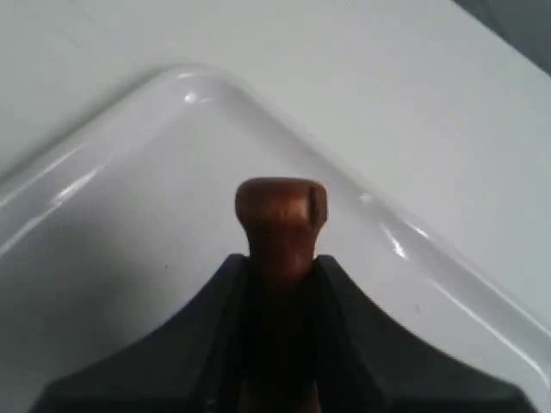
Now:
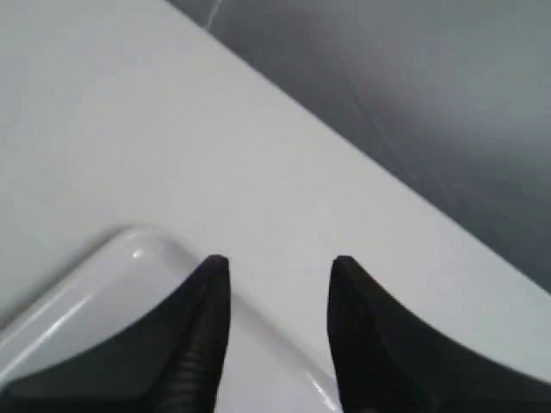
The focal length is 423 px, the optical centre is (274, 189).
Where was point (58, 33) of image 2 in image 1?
out of view
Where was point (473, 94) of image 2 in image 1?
out of view
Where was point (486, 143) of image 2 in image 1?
out of view
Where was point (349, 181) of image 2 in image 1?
[460, 46]
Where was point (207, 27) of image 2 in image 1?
out of view
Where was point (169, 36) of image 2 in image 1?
out of view
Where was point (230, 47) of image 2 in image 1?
out of view
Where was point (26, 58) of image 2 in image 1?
out of view
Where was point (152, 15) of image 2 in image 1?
out of view
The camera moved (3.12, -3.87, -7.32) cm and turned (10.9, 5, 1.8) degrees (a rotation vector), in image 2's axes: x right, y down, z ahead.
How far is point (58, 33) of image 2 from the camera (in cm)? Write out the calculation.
In image 1: out of view, so can't triangulate
Depth by eye ≈ 35.0 cm
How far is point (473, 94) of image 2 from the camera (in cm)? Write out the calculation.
In image 1: out of view, so can't triangulate
Depth by eye ≈ 44.1 cm
